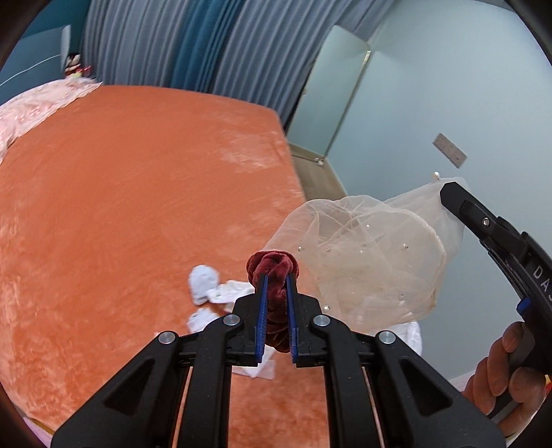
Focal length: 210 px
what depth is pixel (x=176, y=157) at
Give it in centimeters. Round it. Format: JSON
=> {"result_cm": 64}
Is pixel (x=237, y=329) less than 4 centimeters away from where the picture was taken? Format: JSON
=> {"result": false}
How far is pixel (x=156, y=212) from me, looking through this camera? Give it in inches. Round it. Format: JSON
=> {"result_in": 18}
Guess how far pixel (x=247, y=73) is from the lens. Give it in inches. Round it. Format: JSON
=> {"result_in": 60}
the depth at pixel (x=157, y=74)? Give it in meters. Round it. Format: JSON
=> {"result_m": 1.33}
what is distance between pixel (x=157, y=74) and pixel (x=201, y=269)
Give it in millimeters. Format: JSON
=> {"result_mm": 1955}
